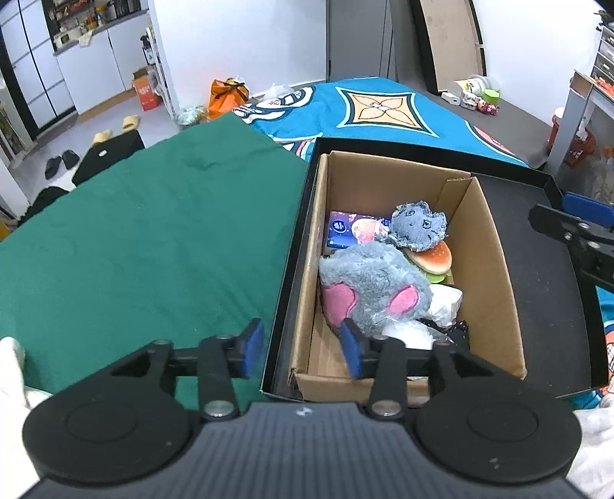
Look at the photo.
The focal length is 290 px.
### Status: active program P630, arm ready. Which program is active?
P630

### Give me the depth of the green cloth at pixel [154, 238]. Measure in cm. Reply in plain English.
Approximately 34.7 cm.

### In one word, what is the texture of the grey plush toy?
Fuzzy

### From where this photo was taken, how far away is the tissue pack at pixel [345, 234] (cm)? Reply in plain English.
The camera is 28.4 cm from the tissue pack at pixel [345, 234].

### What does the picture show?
A robot's gripper is near an open cardboard box of plush toys and small items, set in a black tray beside a green cloth.

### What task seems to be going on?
Packing or unpacking a box

